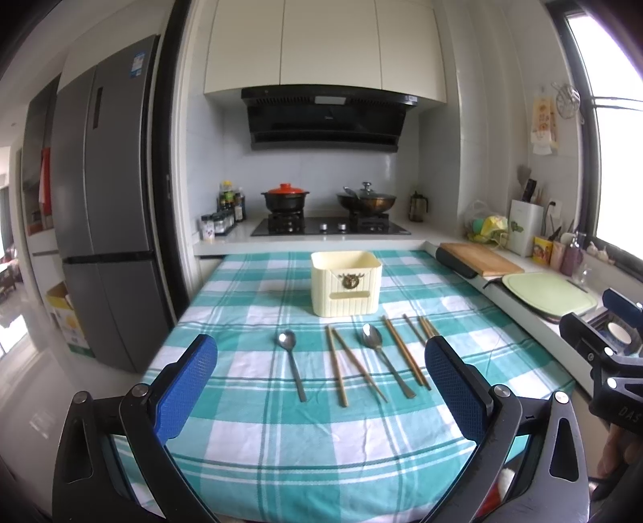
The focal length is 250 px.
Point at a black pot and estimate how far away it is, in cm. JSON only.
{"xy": [277, 202], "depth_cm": 118.9}
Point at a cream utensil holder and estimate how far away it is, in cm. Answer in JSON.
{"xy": [345, 278], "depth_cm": 55.8}
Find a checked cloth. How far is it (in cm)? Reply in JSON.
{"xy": [260, 454], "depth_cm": 25.4}
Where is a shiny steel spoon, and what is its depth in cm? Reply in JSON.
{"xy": [371, 338], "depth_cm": 49.0}
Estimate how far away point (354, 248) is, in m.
1.036
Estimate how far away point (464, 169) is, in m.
1.031
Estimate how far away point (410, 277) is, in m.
0.805
